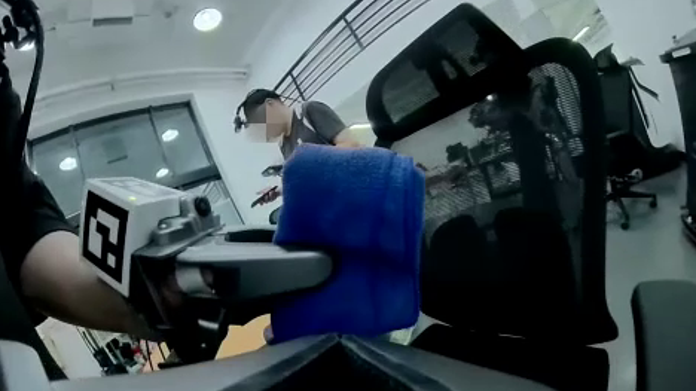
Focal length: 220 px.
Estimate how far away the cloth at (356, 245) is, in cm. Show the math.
Actual size ≈ 9.0 cm
Edge pixels: (275, 242), (421, 248)
Apparent size = √((421 - 275)² + (248 - 242)²) = 146 px
Depth = focal length · actual size / apparent size = 220 · 9.0 / 146 = 13.6 cm
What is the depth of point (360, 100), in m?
3.33
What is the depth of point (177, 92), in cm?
366.1
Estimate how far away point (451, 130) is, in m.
0.42
